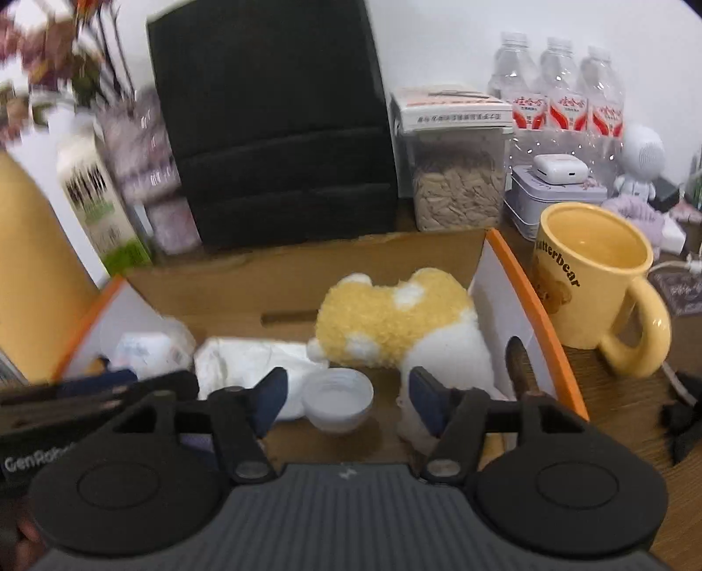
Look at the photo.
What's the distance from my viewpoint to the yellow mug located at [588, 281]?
around 0.168 m
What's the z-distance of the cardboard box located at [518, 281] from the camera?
around 0.171 m
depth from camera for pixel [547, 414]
around 0.074 m
